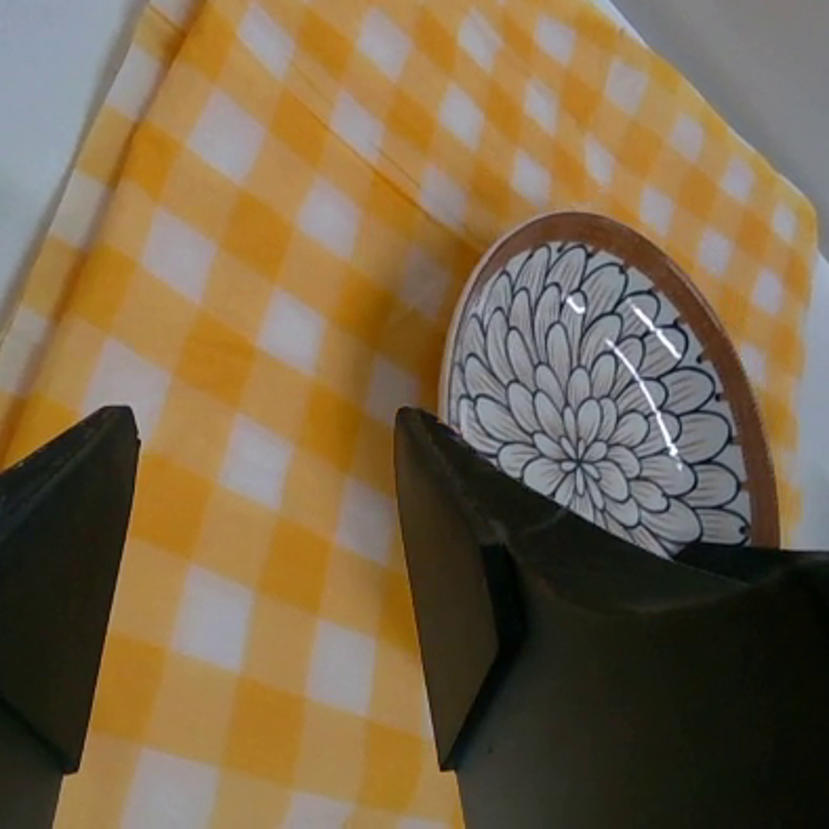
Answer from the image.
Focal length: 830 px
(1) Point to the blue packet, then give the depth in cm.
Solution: I don't see a blue packet.
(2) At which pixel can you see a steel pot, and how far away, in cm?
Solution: There isn't a steel pot in this view.
